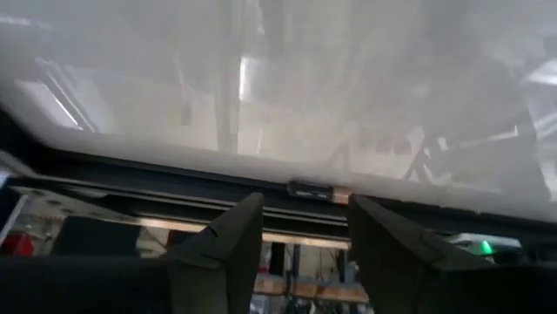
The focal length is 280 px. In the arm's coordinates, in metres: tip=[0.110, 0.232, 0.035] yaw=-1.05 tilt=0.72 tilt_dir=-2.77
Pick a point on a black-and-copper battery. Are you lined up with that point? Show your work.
Black-and-copper battery: at (314, 191)
Where the gripper would land, going straight down: (314, 118)
Offset right in the image ≈ 0.007 m
Offset up in the image ≈ -0.066 m
Image right, in the arm's axes = (cos(yaw), sin(yaw)) = (cos(-1.05), sin(-1.05)) = (0.498, -0.867)
Image up, in the arm's axes = (-sin(yaw), cos(yaw)) = (0.867, 0.498)
Move = offset right × image right + offset up × image up = 0.007 × (0.498, -0.867) + (-0.066) × (0.867, 0.498) = (-0.054, -0.039) m
Goal = tip + move = (0.110, 0.232) + (-0.054, -0.039) = (0.056, 0.193) m
Distance to move = √((-0.054)² + (-0.039)²) = 0.067 m
Lined up (within 0.02 m)? 0.067 ≥ 0.02, so no
